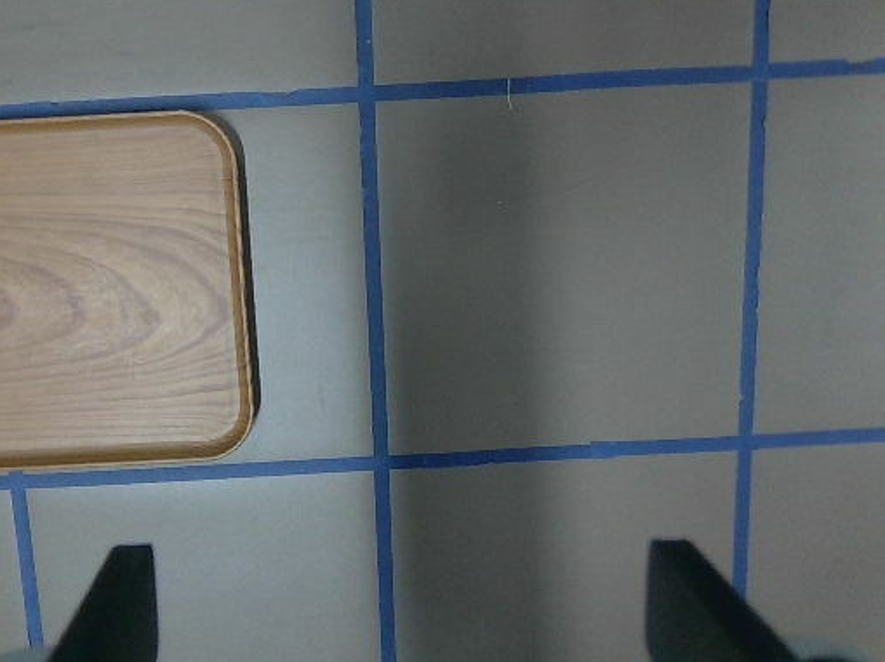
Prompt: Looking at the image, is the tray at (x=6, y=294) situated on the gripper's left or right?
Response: left

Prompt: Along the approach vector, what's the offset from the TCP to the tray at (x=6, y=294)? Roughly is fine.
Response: 14 inches

